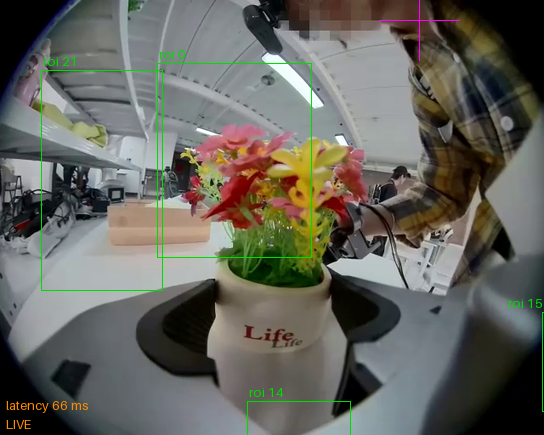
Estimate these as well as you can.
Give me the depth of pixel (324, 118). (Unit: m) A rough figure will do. 2.4 metres
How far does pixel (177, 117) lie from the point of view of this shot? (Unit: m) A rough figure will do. 2.7 metres
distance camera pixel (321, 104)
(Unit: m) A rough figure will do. 1.6 metres
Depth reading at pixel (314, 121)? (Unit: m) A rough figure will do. 2.6 metres
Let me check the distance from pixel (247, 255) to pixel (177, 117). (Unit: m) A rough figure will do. 5.0 metres
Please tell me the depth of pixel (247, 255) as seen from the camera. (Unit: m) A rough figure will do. 0.1 metres
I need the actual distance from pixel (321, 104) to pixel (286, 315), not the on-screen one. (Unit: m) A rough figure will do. 2.5 metres
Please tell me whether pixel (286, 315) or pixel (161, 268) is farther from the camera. pixel (161, 268)
